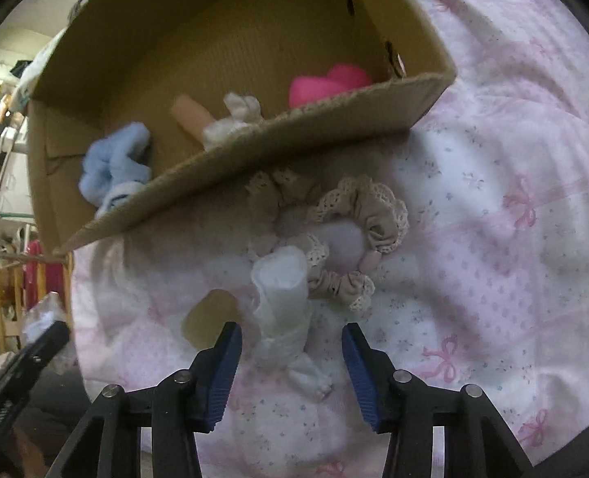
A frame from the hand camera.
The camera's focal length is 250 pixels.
<question>The spot at (492, 180) — depth?</question>
<answer>~0.087 metres.</answer>
<question>Does the spot at (128, 405) appear deeper in the image than the white rolled cloth at (282, 305)? (yes/no)</question>
<answer>No.</answer>
<question>How far away from the viewer does the spot at (445, 154) sit?</question>
<answer>~0.099 metres.</answer>
